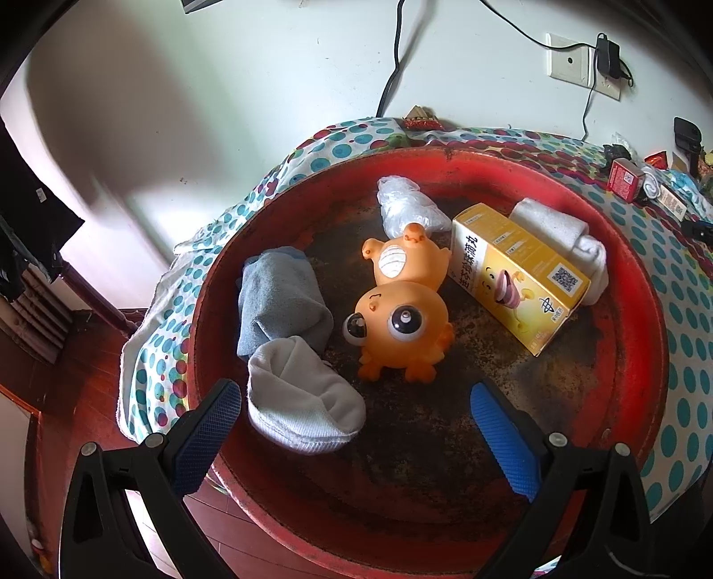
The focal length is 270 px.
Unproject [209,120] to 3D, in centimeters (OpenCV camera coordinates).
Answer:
(-27.4, -34.3, 37.9)

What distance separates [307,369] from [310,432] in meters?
0.029

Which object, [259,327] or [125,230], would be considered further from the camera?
[125,230]

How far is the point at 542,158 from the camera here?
277 millimetres

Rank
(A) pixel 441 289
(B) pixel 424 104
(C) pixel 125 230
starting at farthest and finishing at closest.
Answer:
(C) pixel 125 230 → (B) pixel 424 104 → (A) pixel 441 289

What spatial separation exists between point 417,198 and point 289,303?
119mm

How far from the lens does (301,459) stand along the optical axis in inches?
5.16

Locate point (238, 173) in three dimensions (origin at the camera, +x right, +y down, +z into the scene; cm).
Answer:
(-23.9, -26.5, 48.0)

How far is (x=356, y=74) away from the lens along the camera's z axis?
316 millimetres

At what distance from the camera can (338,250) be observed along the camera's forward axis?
0.223 meters

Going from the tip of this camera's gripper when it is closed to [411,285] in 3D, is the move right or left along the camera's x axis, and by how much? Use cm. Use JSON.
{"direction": "right", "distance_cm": 2.8}

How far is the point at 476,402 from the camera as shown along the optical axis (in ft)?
0.326

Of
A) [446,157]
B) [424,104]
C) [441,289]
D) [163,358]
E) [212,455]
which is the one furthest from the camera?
[424,104]

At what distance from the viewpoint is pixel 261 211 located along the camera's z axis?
0.716 ft

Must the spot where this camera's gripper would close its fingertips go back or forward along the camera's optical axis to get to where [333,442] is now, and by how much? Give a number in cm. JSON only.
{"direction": "back", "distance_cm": 2.5}

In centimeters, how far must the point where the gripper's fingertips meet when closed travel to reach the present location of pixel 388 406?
3.2

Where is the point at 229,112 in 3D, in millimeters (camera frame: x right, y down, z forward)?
(-227, -344, 368)

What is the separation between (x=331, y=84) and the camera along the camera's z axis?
33.3cm

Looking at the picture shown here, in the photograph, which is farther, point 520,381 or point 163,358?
point 163,358

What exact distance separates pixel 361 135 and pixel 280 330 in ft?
1.003

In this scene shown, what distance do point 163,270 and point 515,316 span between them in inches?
38.79

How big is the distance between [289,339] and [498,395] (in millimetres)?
96

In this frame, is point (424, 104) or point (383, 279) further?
point (424, 104)

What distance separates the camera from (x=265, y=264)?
0.556 feet

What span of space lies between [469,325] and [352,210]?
0.158 metres

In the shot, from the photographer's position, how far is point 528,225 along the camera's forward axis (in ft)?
0.486

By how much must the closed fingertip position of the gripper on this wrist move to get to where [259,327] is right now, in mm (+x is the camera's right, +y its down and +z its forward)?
(-49, -22, 4)
